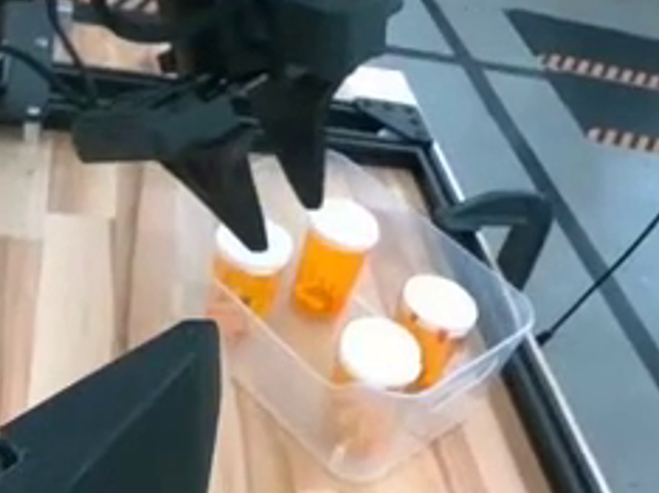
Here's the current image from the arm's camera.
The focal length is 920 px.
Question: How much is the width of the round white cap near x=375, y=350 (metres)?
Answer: ~0.044 metres.

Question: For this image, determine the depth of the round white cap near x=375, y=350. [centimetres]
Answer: ~49.4 centimetres.

